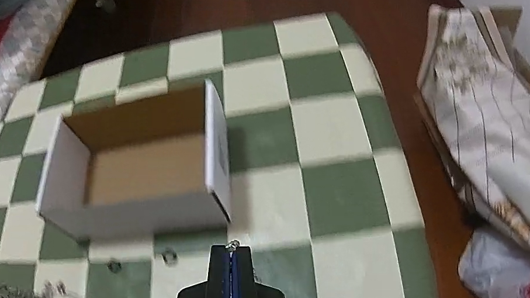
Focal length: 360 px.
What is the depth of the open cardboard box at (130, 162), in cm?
38.6
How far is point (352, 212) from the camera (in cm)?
32.4
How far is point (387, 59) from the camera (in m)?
1.009
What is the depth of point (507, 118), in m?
0.559
